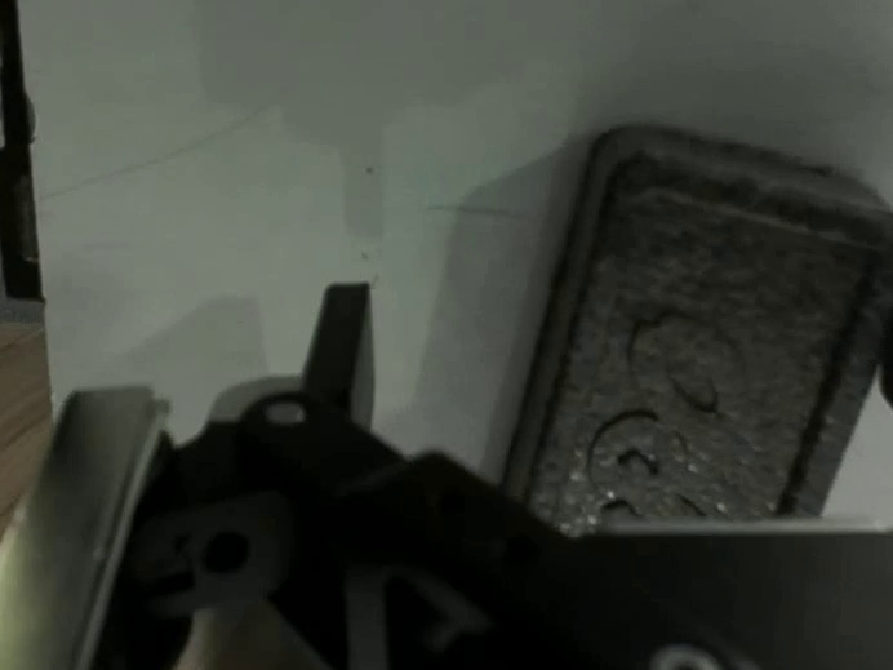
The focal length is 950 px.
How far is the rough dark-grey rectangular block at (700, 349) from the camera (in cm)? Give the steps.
Real size ≈ 5.7 cm
Edge pixels: (548, 305), (864, 397)
Size in pixels = √((864 - 548)² + (397 - 305)²) = 329 px
Depth = focal length · real size / size in pixels = 950 · 5.7 / 329 = 16.5 cm
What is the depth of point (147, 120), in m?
0.193
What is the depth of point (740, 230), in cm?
16.4
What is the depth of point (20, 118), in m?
0.204
